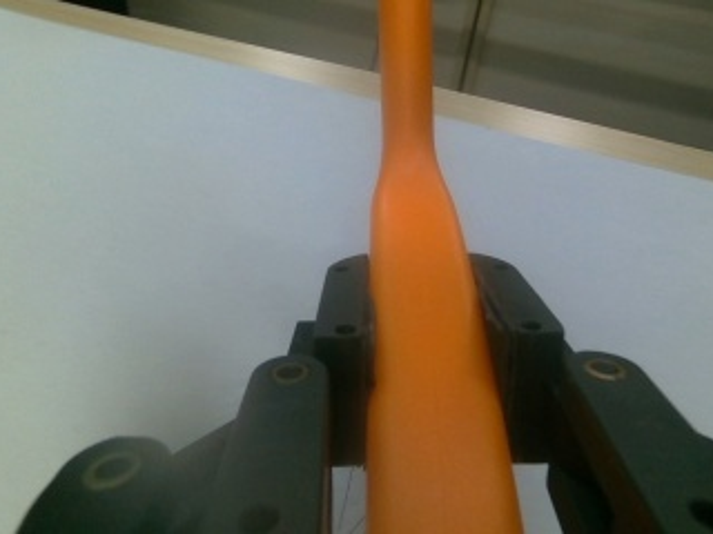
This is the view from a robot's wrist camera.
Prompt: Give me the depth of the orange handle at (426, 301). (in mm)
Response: 92 millimeters

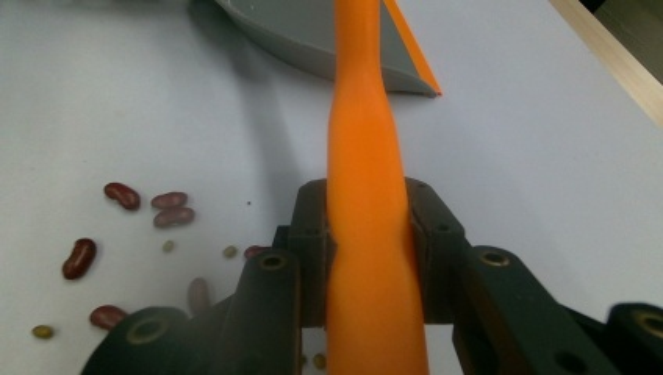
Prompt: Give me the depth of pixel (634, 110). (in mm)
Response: 259 millimeters

